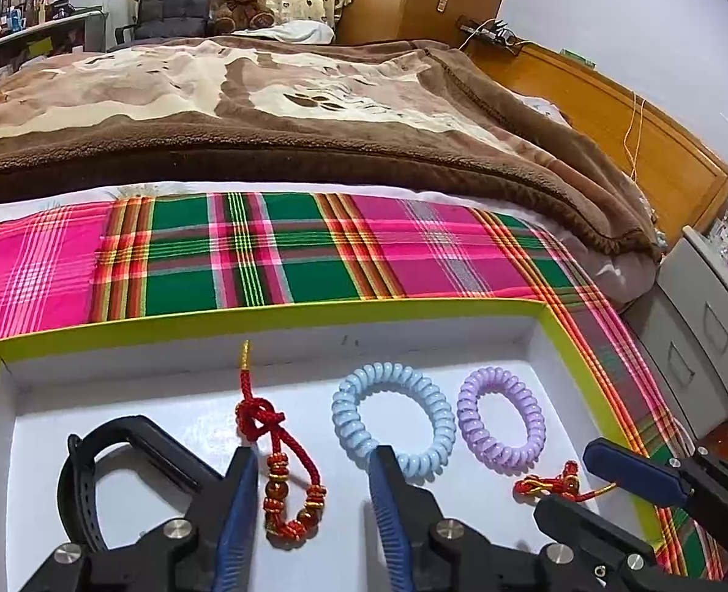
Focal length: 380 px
Q: Straight-line distance, the pink-and-green plaid cloth at (256, 257) to the black watch strap at (82, 490)? Use m. Number only.
A: 0.151
Q: Give the depth of the spot at pixel (401, 128) relative to the camera. Use m. Number only.
A: 0.626
Q: Need depth of the pink-and-green plaid cloth at (256, 257) from the camera. Use m. Number only.
A: 0.207
Q: Estimate how far from the lens the spot at pixel (468, 124) is. Use m. Number only.
A: 0.935
Q: Can you tell how far the shallow white tray at (11, 380) is from the camera? Use m. Number only.
A: 0.100
